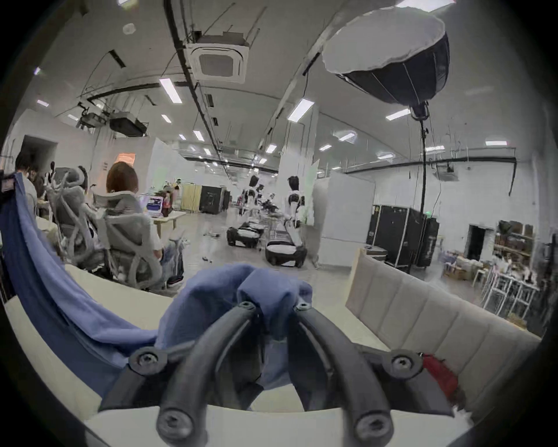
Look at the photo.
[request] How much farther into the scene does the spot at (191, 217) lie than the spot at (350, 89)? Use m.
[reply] 2.08 m.
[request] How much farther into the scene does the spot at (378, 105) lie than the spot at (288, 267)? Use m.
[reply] 1.25 m.
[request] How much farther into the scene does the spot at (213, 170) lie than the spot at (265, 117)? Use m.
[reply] 1.17 m.
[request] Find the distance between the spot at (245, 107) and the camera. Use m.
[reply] 5.41 m.
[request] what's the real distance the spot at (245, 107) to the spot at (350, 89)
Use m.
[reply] 3.96 m.
